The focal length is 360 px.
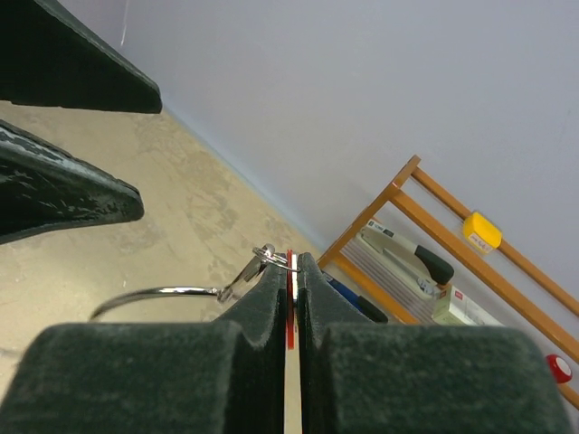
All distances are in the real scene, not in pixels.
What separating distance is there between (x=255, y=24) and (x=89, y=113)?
0.35 metres

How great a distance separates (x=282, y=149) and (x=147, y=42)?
0.39 metres

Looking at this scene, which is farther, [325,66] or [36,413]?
[325,66]

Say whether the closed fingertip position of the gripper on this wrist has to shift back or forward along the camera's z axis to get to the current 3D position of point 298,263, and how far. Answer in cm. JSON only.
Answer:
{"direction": "back", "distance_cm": 2.3}

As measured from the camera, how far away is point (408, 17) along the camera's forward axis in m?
0.50

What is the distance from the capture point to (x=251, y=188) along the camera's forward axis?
750 millimetres

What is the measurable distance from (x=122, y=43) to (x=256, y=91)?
37.4cm

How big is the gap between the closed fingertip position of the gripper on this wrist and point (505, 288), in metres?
0.35

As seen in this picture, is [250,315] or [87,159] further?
[87,159]

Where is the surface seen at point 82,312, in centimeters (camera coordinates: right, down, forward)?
(-27.3, 11.7, 45.2)

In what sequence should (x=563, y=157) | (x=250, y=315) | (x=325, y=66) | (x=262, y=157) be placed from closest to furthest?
(x=250, y=315) < (x=563, y=157) < (x=325, y=66) < (x=262, y=157)

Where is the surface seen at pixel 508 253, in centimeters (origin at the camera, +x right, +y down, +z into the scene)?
(27.3, 4.1, 45.0)

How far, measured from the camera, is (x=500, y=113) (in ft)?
1.62

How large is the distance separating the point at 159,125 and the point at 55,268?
37.9 cm

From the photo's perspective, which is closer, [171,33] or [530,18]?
[530,18]

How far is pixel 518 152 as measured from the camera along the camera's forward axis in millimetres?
504

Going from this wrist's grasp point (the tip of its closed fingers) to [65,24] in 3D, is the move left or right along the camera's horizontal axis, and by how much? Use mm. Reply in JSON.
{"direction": "left", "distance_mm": 80}

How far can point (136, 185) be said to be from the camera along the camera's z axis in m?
0.61

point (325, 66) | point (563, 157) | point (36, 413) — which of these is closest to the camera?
point (36, 413)

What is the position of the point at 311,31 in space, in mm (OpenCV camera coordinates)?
(26, -314, 581)

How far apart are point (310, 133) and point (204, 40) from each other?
0.28 metres

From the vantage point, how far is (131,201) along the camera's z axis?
114 mm

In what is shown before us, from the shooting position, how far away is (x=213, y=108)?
29.57 inches

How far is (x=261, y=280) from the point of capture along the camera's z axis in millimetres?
108

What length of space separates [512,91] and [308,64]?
31.6cm

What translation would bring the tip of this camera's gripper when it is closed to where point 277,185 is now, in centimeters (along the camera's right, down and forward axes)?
(-3.7, -9.2, 60.3)

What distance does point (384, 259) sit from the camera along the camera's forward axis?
542 mm
